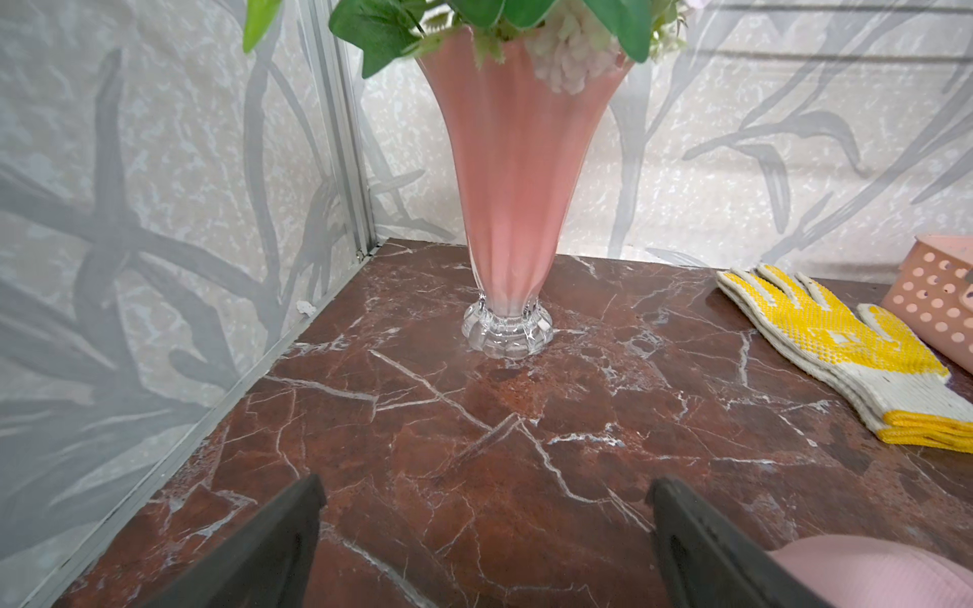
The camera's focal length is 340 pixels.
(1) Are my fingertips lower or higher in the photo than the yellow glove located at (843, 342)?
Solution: lower
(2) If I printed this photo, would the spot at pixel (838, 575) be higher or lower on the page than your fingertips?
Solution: lower
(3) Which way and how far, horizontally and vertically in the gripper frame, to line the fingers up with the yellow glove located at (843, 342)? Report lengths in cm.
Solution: 34.0 centimetres right; 9.0 centimetres down
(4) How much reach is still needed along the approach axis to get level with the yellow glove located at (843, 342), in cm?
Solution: 21.0 centimetres
